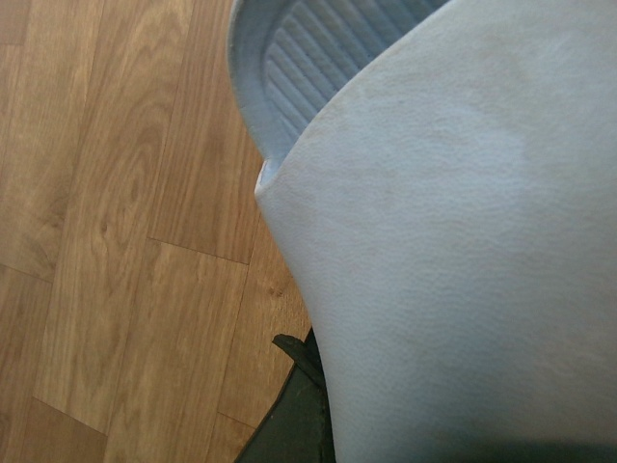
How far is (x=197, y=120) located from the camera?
36.8cm

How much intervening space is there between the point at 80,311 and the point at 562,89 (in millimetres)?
482

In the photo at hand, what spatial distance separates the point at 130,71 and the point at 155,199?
0.138 metres

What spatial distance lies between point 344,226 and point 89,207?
43.6 cm

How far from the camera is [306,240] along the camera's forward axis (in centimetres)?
6.8

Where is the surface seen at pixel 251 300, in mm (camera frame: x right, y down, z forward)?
(-51, 57, 348)

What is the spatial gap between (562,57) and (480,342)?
48 mm

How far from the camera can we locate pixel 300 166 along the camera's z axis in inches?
2.64

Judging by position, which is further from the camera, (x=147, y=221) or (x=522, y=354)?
(x=147, y=221)

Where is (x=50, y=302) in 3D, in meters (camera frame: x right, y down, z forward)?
(-0.300, 0.076, 0.444)

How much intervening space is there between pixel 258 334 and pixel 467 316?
29.8 centimetres

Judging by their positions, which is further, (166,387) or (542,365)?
(166,387)

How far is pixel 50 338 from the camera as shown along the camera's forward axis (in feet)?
1.452

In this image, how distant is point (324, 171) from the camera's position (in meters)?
0.064

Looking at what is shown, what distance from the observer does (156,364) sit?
38.6cm

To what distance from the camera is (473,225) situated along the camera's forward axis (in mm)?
63

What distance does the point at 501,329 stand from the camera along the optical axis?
0.063 metres

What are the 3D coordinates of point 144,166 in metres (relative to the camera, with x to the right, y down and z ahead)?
(-0.167, -0.072, 0.392)

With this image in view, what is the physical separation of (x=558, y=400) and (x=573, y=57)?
0.055 metres

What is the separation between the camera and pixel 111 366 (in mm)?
408

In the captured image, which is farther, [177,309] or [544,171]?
[177,309]
